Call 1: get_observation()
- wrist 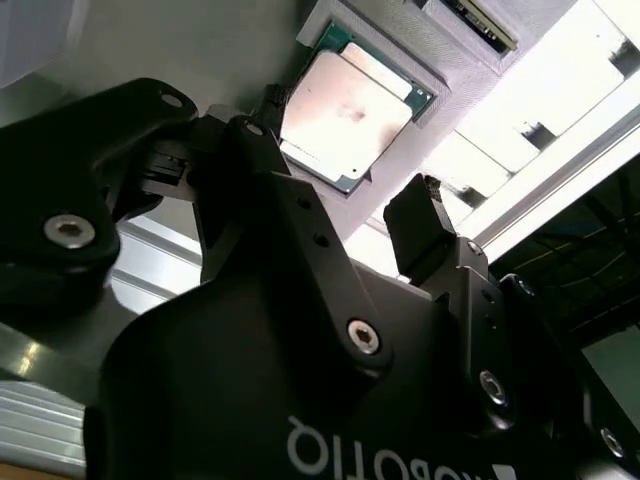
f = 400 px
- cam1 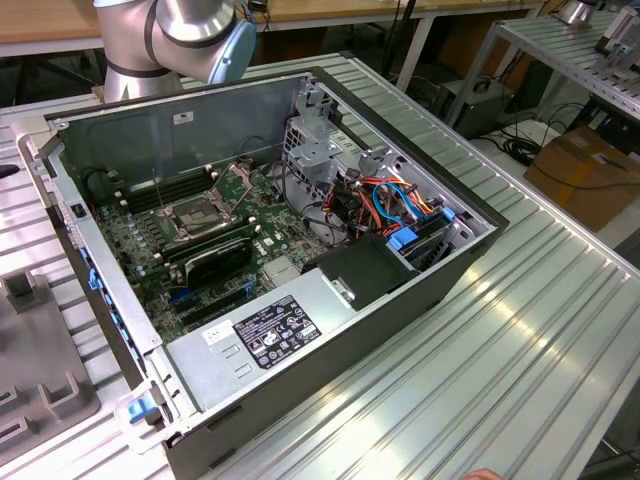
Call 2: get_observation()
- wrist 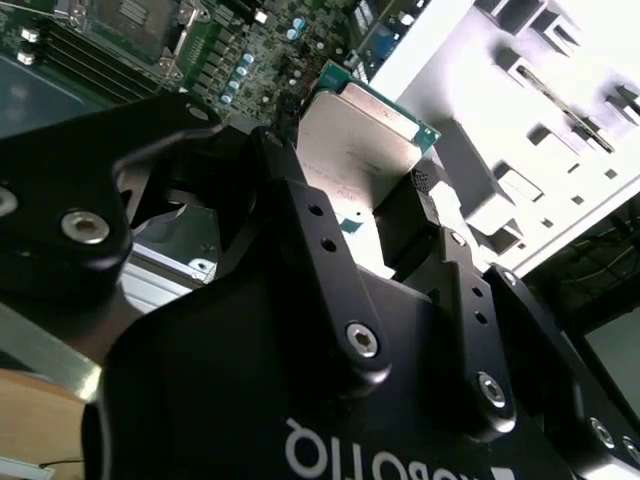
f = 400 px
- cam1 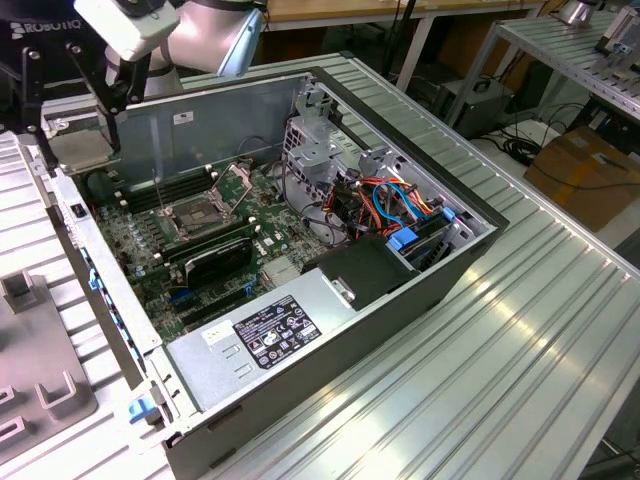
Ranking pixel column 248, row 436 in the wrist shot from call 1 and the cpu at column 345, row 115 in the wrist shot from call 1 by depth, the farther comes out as the cpu at column 345, row 115 in the wrist shot from call 1.
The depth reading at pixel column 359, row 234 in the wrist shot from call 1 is 21 centimeters.
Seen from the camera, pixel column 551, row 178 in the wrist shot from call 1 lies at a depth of 19 centimeters.
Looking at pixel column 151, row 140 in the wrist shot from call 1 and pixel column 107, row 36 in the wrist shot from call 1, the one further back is pixel column 107, row 36 in the wrist shot from call 1.
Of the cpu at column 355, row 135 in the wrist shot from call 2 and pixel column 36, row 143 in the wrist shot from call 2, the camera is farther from the cpu at column 355, row 135 in the wrist shot from call 2.
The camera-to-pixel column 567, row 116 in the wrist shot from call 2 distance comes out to 37 centimeters.
